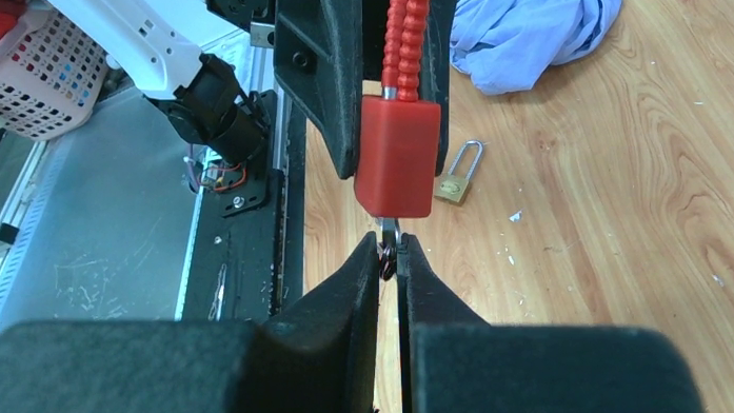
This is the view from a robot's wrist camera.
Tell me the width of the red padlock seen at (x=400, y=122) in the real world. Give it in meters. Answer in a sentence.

From the image, the width of the red padlock seen at (x=400, y=122) is estimated at 0.021 meters.

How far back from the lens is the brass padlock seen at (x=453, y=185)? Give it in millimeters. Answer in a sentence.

Along the camera's viewing axis, the brass padlock seen at (x=453, y=185) is 446 millimeters out.

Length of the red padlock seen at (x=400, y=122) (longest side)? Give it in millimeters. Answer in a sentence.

Judging from the image, the red padlock seen at (x=400, y=122) is about 30 millimeters long.

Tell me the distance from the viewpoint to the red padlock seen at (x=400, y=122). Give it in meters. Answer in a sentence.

The red padlock seen at (x=400, y=122) is at a depth of 0.114 meters.

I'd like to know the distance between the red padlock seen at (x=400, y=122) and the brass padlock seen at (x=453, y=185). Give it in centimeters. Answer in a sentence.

The estimated distance from the brass padlock seen at (x=453, y=185) to the red padlock seen at (x=400, y=122) is 33.5 centimeters.

